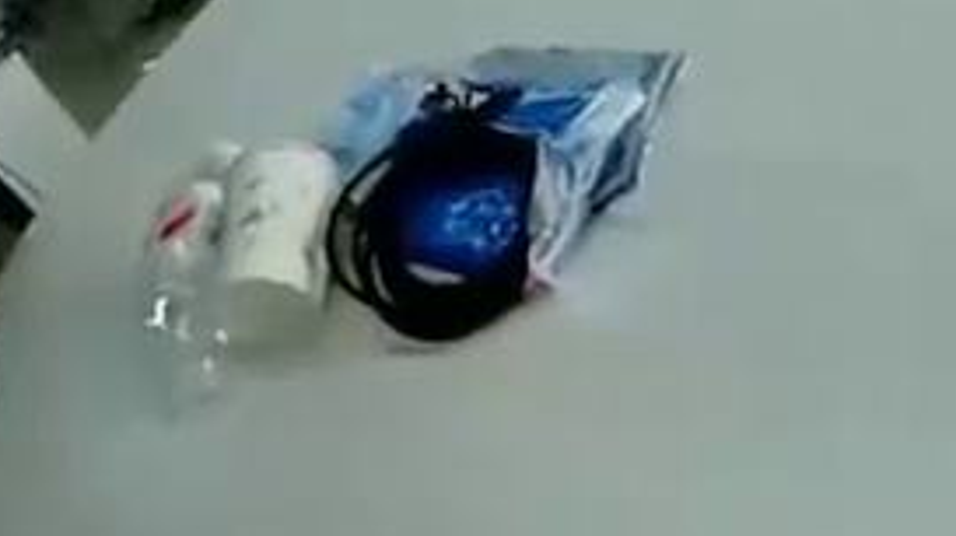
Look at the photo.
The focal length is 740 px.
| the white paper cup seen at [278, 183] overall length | 10.1 cm |
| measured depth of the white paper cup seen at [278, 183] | 33.9 cm |
